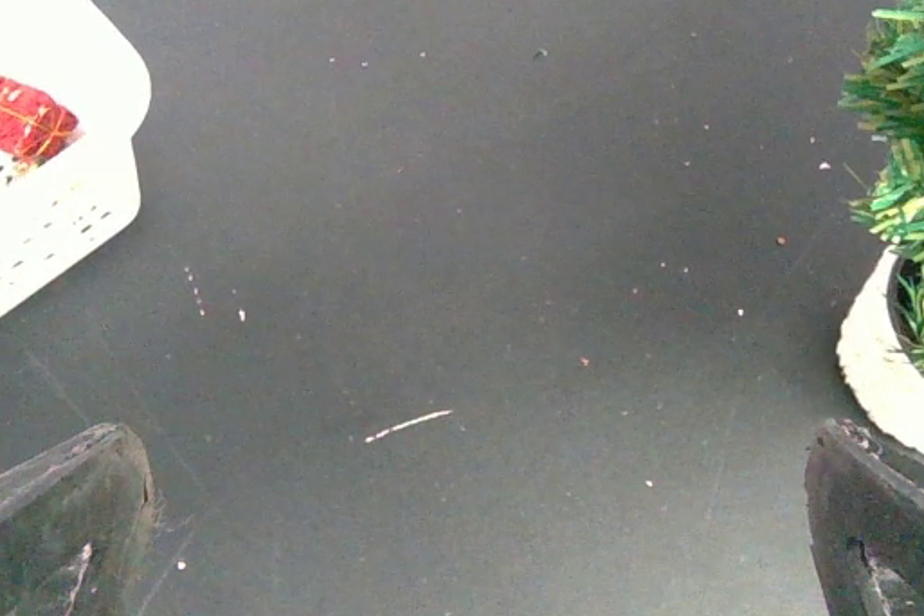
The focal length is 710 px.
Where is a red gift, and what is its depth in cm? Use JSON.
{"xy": [20, 121], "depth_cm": 35.8}
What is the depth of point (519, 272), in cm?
37.2
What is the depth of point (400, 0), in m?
0.457
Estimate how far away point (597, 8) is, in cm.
45.7
